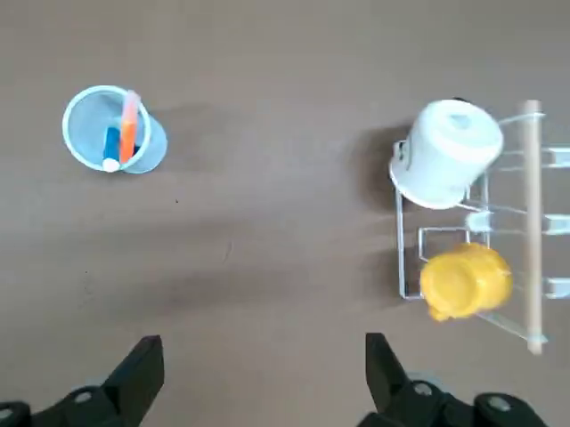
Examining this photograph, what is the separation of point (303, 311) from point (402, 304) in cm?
14.7

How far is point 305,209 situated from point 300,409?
11.59 inches

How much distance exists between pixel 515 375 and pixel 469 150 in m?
0.41

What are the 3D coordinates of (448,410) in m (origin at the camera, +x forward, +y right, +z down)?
(0.092, 0.043, 0.052)

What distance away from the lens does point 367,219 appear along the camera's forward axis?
49.2 cm

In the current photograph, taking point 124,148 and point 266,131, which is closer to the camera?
point 124,148

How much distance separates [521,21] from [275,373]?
2.024ft

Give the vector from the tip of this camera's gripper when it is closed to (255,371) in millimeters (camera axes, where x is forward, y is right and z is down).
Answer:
(337, -36, 170)

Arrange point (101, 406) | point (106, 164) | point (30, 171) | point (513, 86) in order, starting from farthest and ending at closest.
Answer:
point (513, 86) > point (30, 171) > point (106, 164) > point (101, 406)

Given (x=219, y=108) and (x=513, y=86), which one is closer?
(x=219, y=108)

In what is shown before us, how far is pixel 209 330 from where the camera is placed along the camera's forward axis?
0.48 m

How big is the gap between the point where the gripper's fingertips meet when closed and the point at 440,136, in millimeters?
276

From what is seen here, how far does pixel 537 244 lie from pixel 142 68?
50.3 cm

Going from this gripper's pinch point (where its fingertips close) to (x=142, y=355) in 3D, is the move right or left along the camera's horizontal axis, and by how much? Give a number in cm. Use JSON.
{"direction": "left", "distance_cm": 4.3}

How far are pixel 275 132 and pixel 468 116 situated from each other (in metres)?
0.24

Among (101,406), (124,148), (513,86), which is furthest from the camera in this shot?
(513,86)

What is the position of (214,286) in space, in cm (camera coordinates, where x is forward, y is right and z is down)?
(48.0, -10.0, 9.9)

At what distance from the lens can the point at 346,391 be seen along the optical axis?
19.96 inches

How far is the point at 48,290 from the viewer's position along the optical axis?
18.18 inches

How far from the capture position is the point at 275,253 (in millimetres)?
484

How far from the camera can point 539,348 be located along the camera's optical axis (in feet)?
1.12

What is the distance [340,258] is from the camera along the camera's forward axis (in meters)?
0.49

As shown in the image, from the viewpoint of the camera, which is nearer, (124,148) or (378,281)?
(124,148)

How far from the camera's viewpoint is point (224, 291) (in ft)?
1.58

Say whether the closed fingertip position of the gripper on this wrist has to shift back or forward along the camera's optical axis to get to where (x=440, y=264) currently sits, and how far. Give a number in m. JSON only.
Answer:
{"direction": "forward", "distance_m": 0.207}

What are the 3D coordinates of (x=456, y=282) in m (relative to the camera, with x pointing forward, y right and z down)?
(0.351, 0.174, 0.069)

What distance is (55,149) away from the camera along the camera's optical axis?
0.45 m
